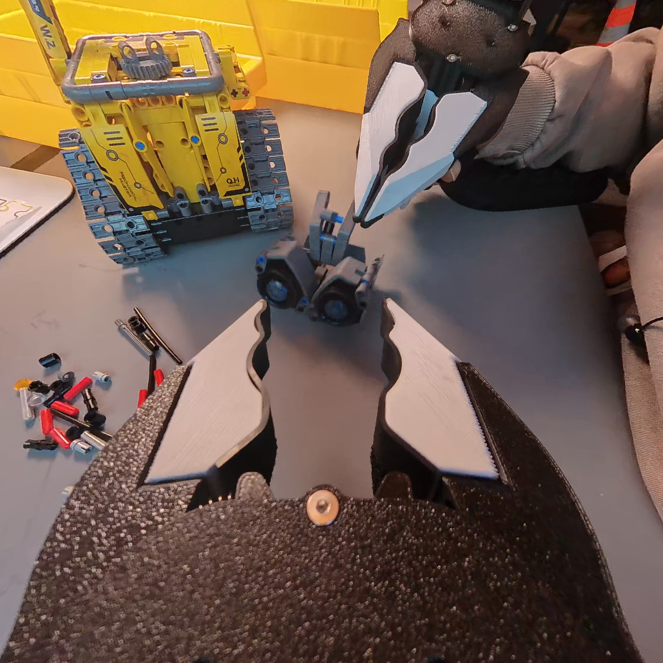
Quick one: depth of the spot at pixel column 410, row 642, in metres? 0.038
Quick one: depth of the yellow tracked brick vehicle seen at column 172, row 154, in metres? 0.195
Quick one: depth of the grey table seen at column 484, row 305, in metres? 0.228
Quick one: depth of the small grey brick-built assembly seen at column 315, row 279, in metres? 0.192
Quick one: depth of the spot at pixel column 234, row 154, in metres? 0.191
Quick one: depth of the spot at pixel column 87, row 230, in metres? 0.259
